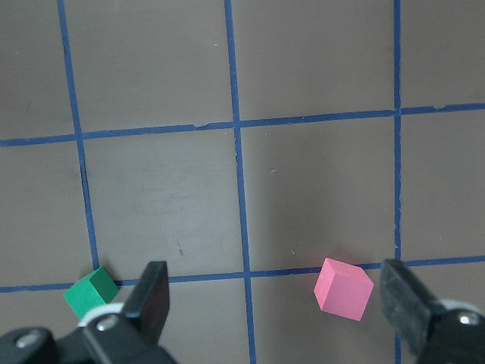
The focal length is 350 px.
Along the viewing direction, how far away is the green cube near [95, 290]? That's 51.7 cm.
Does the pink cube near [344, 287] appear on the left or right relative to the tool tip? Right, judging by the image.
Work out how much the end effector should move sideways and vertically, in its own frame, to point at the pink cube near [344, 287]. The in-plane displacement from the gripper axis to the pink cube near [344, 287] amounts to 11.5 cm right and 17.7 cm down.
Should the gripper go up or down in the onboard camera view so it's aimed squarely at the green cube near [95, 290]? It has to go down to point at the green cube near [95, 290].
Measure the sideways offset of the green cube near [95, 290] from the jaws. Approximately 24.3 cm left.
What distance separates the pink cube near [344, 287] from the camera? Estimated at 49.5 cm.
